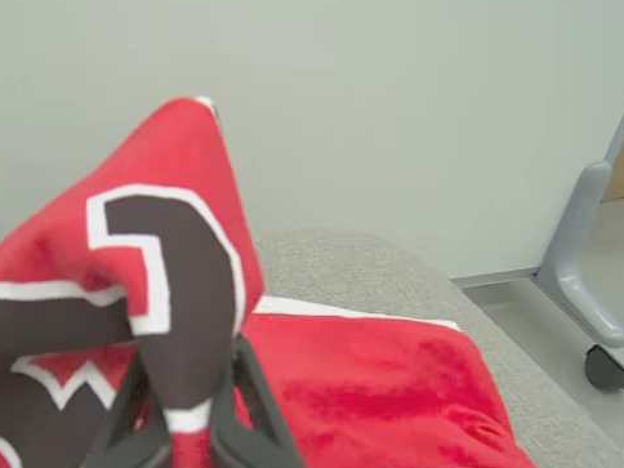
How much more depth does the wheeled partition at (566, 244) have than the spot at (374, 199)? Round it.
0.16 metres

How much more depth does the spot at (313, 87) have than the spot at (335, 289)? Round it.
0.30 metres

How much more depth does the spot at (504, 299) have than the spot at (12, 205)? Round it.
0.48 metres

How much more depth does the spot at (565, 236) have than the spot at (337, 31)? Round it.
0.29 metres

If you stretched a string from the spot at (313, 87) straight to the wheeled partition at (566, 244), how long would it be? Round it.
0.48 metres

